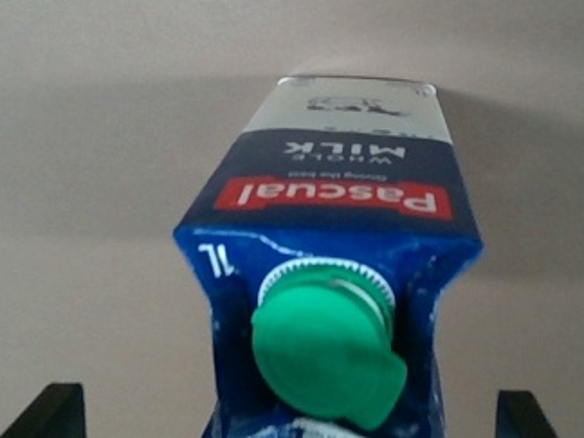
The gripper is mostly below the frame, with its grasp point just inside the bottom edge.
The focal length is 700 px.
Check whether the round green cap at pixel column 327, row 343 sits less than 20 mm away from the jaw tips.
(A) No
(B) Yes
A
